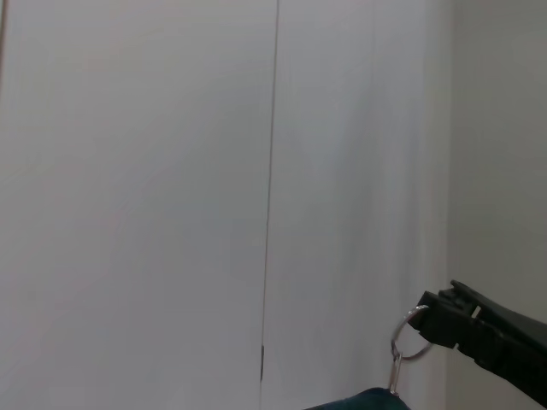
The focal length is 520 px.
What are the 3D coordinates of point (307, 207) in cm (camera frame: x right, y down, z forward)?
(5.7, 0.1, 75.6)

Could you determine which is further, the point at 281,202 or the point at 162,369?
the point at 281,202

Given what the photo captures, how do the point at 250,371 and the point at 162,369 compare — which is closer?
the point at 162,369

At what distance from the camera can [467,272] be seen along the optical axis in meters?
1.51

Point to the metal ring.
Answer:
(409, 336)

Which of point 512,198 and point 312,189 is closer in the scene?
point 312,189

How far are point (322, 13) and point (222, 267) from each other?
0.44 metres

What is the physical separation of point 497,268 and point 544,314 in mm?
165

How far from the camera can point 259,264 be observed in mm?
644

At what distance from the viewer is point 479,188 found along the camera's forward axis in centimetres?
151.2

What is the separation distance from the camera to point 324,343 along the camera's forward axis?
0.81m

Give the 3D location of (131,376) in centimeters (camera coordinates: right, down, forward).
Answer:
(-12.0, 14.9, 46.3)

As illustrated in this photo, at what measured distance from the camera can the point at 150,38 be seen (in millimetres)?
479

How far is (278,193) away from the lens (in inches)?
26.83

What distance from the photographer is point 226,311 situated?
0.58 meters

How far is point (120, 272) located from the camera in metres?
0.45

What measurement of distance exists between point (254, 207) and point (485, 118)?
1.12 m

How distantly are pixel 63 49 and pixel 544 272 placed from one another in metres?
1.39
